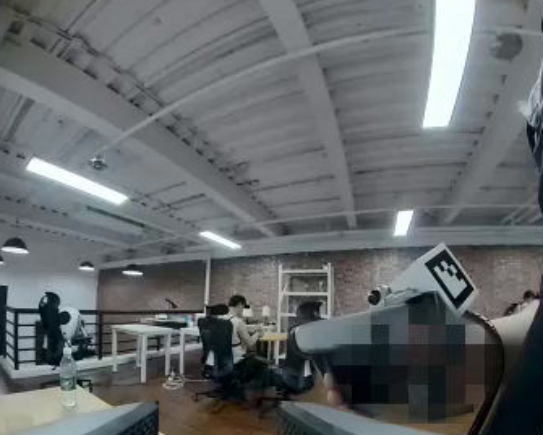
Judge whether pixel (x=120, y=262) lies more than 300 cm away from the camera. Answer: Yes
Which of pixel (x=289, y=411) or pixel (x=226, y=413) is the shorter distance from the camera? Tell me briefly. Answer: Should be pixel (x=289, y=411).
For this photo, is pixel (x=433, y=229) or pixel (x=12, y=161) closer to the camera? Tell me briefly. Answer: Closer: pixel (x=12, y=161)
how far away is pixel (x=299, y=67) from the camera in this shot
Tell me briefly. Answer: Close to 168 cm.
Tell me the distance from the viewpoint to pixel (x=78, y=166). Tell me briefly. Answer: Approximately 284 cm.
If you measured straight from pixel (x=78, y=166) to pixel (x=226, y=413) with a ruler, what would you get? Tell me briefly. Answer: About 374 cm apart.
